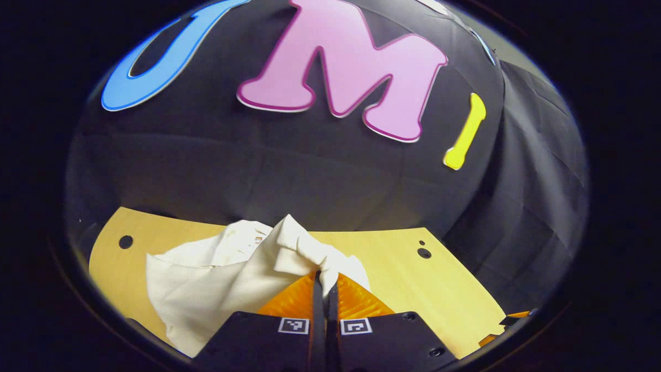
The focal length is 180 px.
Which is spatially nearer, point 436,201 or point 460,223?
point 436,201

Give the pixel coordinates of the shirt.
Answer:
(217,277)

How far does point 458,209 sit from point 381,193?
52.0cm

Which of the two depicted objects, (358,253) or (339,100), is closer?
(339,100)

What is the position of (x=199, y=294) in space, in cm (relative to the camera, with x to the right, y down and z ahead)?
(-22.0, 20.4, 17.5)

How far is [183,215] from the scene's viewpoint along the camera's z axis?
0.31 metres

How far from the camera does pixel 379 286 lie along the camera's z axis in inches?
13.03

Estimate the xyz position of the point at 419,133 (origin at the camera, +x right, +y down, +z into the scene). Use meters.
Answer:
(0.201, -0.136, 0.347)

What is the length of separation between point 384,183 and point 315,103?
10.32 inches

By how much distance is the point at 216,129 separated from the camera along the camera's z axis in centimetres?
23.0

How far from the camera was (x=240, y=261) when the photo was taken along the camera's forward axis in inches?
11.21

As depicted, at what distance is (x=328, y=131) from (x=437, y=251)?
22.68 inches

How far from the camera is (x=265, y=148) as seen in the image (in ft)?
0.92

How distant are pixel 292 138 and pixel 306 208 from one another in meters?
0.18

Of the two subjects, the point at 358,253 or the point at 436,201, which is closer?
the point at 358,253

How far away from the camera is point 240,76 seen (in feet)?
0.63

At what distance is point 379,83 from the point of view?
0.26 meters

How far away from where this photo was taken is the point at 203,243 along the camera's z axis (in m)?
0.30
